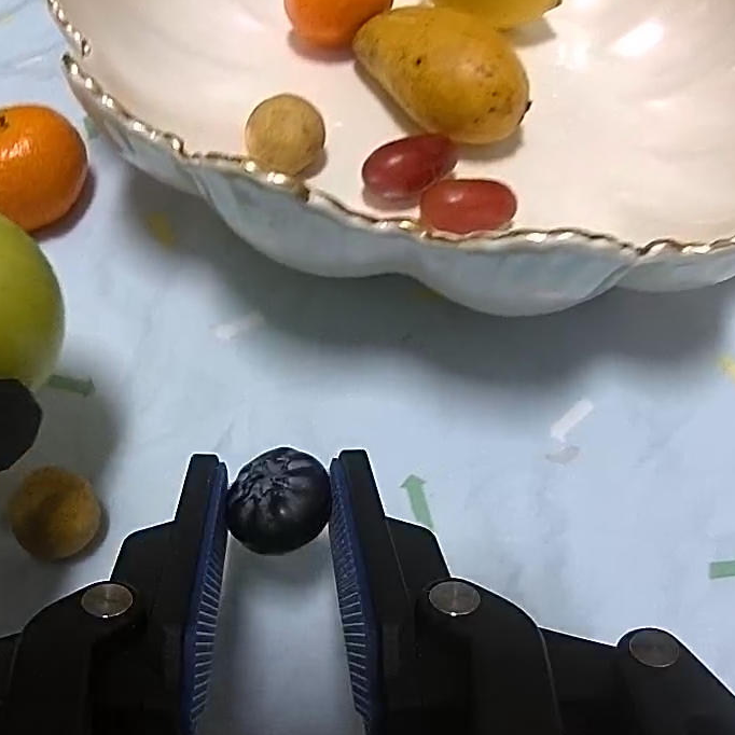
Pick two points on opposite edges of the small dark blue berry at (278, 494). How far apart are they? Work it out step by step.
Actual span ≈ 2.0 cm
Edges: (278, 448), (278, 555)
Span in the image = 555 − 448 = 107 px
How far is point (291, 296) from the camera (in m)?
0.199
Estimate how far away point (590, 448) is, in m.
0.163
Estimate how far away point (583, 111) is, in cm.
24.0
